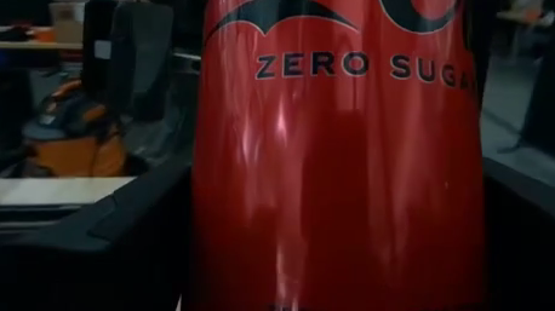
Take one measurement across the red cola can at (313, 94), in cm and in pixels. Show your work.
Physical size ≈ 5.8 cm
Edges: (200, 94), (475, 94)
Apparent size = 475 − 200 = 275 px
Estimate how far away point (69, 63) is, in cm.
333.4
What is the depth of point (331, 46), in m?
0.07
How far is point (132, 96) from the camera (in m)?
0.20
